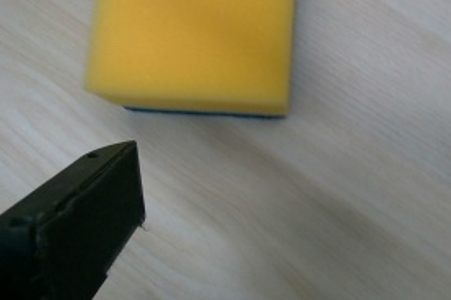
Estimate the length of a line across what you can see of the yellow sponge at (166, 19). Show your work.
True span: about 6.7 cm
Edges: (95, 15), (291, 26)
Span in the image = sqrt((291 - 95)^2 + (26 - 15)^2) = 196 px
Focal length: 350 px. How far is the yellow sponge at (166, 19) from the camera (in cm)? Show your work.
Depth = focal length * true span / span in the image = 350 * 6.7 / 196 = 12.0 cm
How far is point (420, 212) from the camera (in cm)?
14.4
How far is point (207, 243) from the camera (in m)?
0.143
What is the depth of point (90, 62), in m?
0.118
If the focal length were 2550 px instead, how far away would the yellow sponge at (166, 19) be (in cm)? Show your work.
Depth = focal length * true span / span in the image = 2550 * 6.7 / 196 = 87.2 cm
